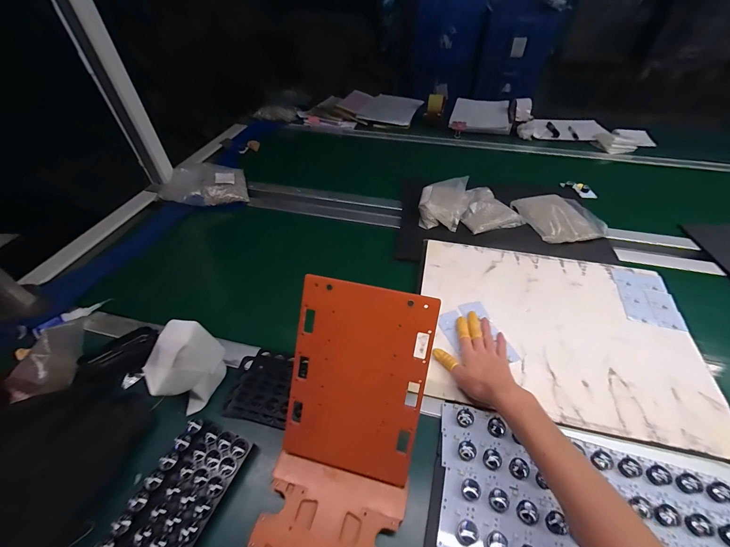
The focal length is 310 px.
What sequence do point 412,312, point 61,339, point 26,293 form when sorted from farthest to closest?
point 26,293, point 61,339, point 412,312

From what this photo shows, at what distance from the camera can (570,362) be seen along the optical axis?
530 mm

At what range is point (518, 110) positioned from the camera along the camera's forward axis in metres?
1.21

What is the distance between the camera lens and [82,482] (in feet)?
1.36

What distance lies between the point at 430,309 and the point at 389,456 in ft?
0.60

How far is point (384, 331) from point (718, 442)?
0.51 metres

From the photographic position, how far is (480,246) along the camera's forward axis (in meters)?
0.72

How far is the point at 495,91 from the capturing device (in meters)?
2.06

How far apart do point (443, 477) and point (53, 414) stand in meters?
0.55

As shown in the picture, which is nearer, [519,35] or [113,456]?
[113,456]

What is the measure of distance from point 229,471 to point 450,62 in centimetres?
244.2

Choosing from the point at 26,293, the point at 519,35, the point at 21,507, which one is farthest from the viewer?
the point at 519,35

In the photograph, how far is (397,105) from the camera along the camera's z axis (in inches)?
49.85

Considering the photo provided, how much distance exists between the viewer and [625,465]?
41.3cm

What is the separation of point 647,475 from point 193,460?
596mm

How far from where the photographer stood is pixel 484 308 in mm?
608

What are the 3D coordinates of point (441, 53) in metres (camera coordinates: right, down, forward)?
(0.496, -1.426, 2.033)

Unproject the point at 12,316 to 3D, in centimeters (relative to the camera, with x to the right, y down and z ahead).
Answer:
(-63.8, 7.8, 56.9)

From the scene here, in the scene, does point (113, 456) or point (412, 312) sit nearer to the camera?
point (412, 312)

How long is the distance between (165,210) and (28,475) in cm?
62.2

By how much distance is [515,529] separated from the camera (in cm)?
37.5

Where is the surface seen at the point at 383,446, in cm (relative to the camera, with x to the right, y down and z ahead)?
(2.2, 20.6, 37.4)

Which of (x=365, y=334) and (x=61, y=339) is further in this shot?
(x=61, y=339)
